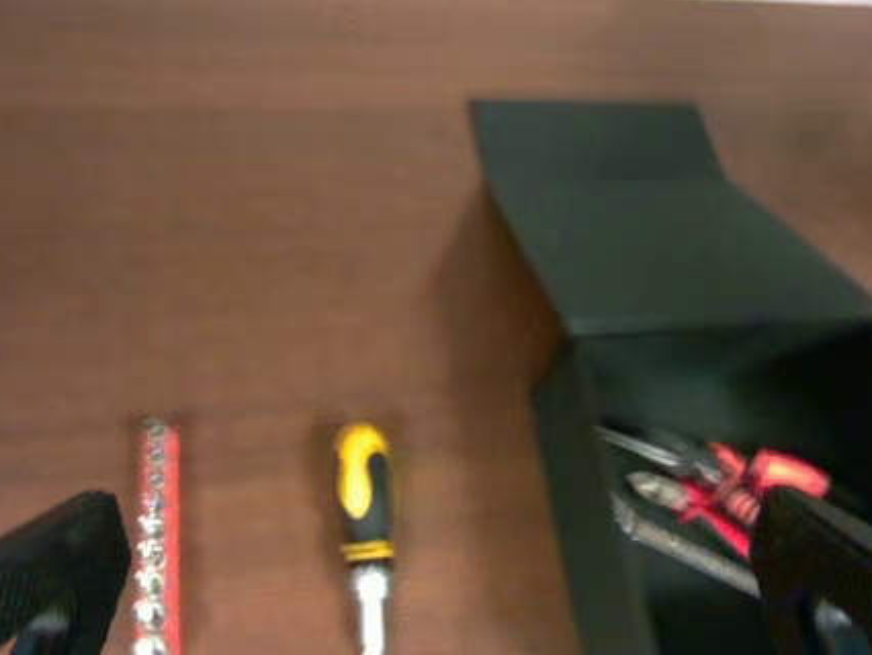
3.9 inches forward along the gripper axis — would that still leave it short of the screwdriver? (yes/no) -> Yes
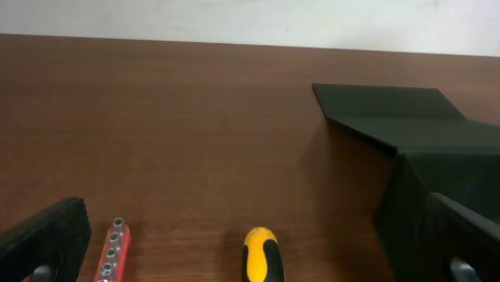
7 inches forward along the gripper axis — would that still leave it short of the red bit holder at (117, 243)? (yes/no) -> No
